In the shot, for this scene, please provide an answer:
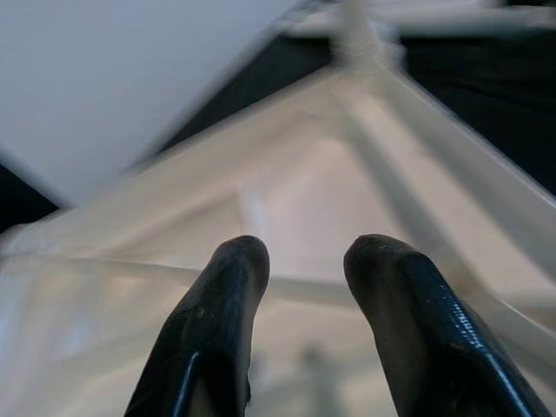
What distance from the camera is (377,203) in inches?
8.67

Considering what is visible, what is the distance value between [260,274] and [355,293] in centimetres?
2.9

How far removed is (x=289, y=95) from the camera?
12.78 inches

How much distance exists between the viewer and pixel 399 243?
0.084 metres

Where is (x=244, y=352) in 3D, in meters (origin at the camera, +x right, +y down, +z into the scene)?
(-0.007, 0.028, 0.069)

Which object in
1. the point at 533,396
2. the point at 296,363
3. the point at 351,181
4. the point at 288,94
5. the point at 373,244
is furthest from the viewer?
the point at 288,94

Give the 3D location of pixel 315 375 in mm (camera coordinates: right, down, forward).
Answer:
(15, 78, 163)

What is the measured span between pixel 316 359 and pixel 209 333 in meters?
0.120

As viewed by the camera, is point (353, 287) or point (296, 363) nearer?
point (353, 287)

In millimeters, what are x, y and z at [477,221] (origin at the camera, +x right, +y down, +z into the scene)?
(99, 7, 179)

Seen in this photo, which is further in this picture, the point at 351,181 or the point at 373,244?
the point at 351,181

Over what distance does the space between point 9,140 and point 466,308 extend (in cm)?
52.1

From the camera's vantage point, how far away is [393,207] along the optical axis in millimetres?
212

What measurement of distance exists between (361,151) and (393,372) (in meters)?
0.197

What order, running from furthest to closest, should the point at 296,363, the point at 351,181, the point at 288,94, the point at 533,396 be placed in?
1. the point at 288,94
2. the point at 351,181
3. the point at 296,363
4. the point at 533,396

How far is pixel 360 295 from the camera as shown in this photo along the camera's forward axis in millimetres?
96

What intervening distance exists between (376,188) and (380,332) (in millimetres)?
155

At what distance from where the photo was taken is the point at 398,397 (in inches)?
2.89

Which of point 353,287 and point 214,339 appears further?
point 353,287

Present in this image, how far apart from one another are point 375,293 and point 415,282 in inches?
0.75

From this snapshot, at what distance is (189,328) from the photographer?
0.061 m

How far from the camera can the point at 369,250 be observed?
0.090 meters

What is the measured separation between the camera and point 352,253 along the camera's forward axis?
10.0 centimetres
